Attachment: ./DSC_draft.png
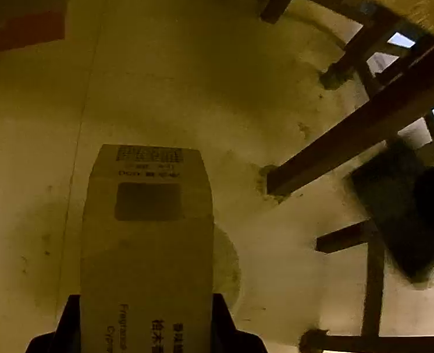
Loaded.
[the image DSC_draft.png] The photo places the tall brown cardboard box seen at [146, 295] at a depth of 9.2 centimeters.
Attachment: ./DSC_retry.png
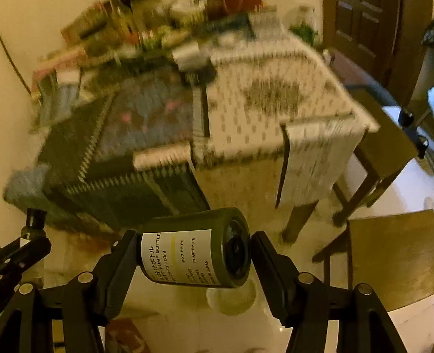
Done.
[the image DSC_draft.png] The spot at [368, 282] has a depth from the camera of 53.9 centimeters.
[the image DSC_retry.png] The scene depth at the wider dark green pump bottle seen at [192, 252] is 8.8 centimeters.
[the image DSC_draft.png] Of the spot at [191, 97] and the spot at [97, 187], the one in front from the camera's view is the spot at [97, 187].
